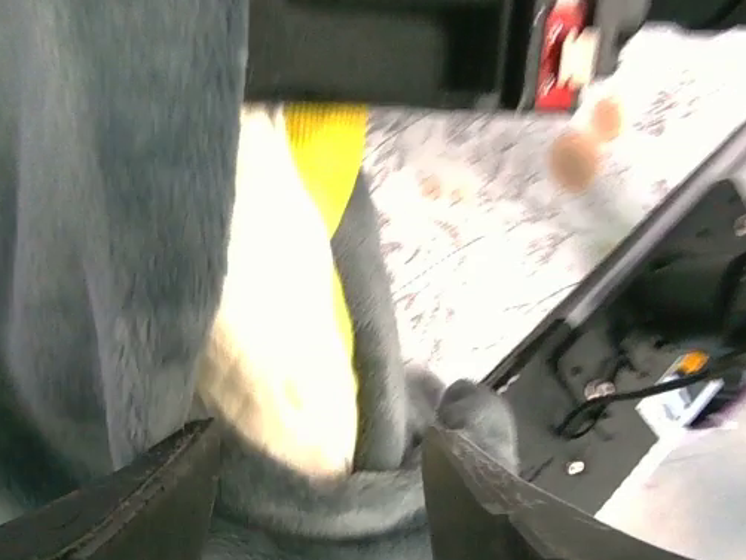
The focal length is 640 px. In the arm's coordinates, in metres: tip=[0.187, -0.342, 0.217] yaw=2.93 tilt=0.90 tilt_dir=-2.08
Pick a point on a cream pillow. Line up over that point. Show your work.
Cream pillow: at (286, 342)
Where the gripper would land: (298, 429)
Offset right in the picture: about -0.004 m
Offset up in the picture: about 0.021 m
Picture right, in the arm's axes = (cos(yaw), sin(yaw)) = (cos(2.93), sin(2.93)) = (-0.978, 0.210)
Picture up, in the arm's axes = (-sin(yaw), cos(yaw)) = (-0.210, -0.978)
Move = offset right * picture right + offset up * picture up = -0.004 * (-0.978, 0.210) + 0.021 * (-0.210, -0.978) = (0.000, -0.021) m
Target = tip + move = (0.187, -0.342) + (0.000, -0.021) = (0.187, -0.363) m
Distance to move = sqrt(0.000^2 + (-0.021)^2) = 0.021 m
Already lined up (within 0.02 m)? 0.021 >= 0.02, so no
